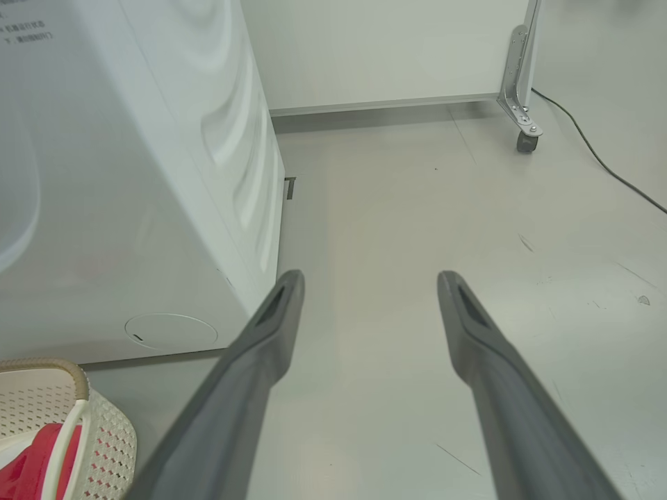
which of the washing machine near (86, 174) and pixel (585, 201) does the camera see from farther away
Pixel (585, 201).
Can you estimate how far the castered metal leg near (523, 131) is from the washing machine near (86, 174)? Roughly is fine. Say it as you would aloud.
Eight hundred eight millimetres.
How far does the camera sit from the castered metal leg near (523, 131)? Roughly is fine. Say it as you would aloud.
Seven hundred fifty-four millimetres.
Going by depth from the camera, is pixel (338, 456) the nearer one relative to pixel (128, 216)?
Nope.
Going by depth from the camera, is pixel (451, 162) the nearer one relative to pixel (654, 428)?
Nope.
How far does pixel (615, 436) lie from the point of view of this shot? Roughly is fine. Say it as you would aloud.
Three hundred sixty-nine millimetres.
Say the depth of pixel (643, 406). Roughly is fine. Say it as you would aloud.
Three hundred eighty-seven millimetres.
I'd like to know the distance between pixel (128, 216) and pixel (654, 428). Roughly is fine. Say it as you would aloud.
Six hundred twenty-seven millimetres.
